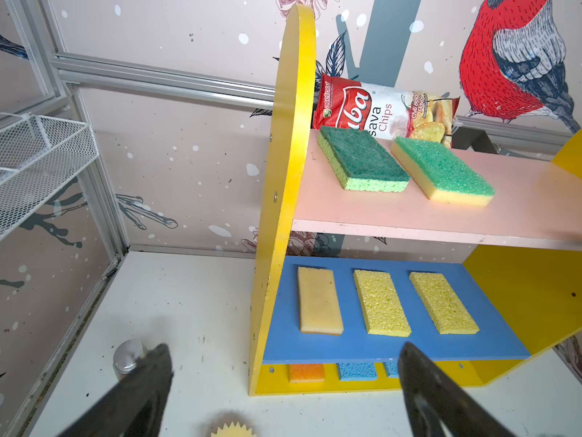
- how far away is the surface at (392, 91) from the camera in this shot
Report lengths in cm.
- The surface at (392, 91) sits about 42.3 cm away.
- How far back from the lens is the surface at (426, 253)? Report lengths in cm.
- Maybe 81.8 cm.
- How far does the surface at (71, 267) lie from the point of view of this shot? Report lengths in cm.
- The depth is 52.3 cm.
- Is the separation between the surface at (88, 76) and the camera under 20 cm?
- No
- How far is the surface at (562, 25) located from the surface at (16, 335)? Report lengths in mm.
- Estimated: 1102 mm.
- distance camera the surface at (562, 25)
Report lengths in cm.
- Approximately 46.1 cm.
